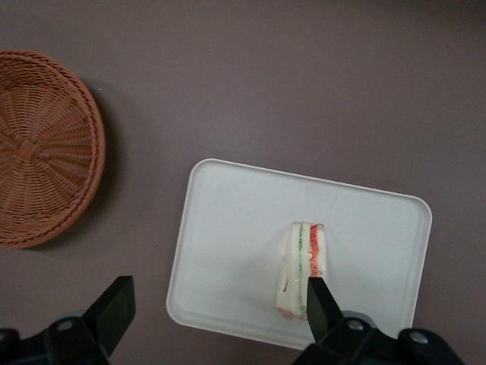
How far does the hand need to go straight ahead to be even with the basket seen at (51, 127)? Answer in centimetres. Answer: The fingertips would draw even with the basket seen at (51, 127) after a forward move of 32.3 cm.
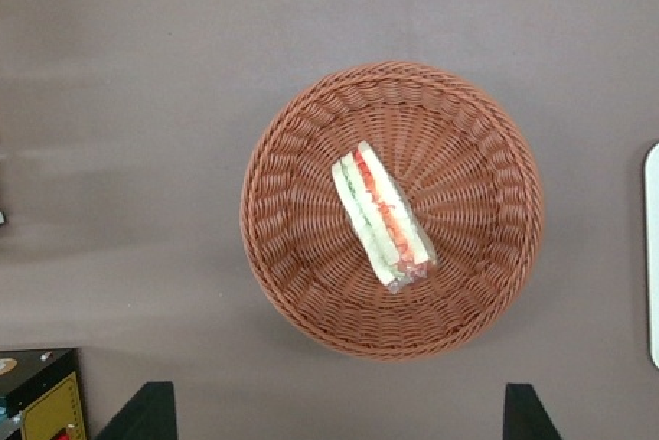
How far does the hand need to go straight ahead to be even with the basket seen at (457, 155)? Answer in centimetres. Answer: The fingertips would draw even with the basket seen at (457, 155) after a forward move of 42.1 cm.
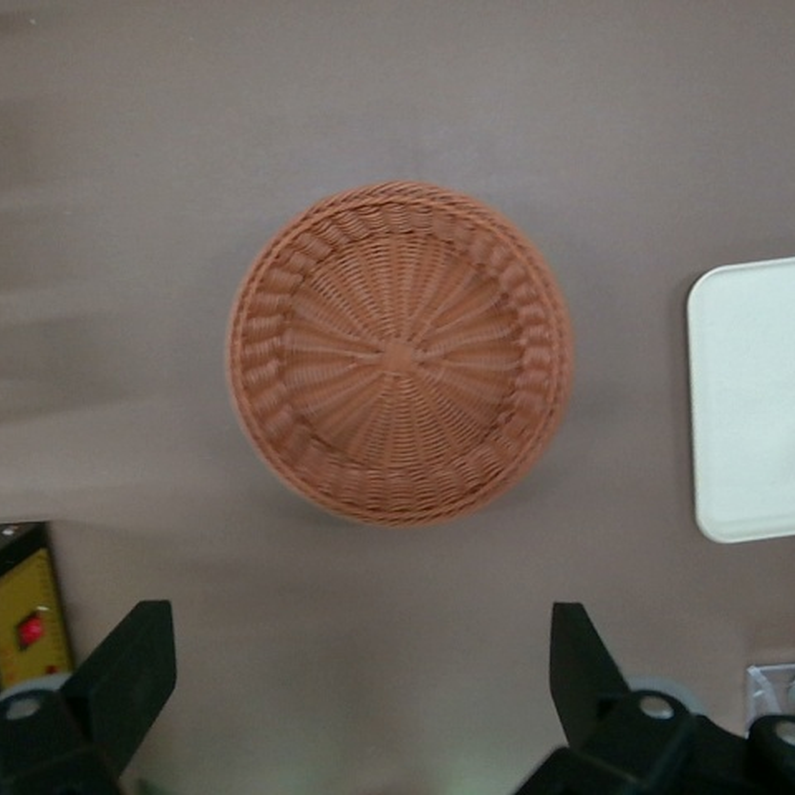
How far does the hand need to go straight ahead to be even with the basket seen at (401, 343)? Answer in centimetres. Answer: The fingertips would draw even with the basket seen at (401, 343) after a forward move of 43.0 cm.
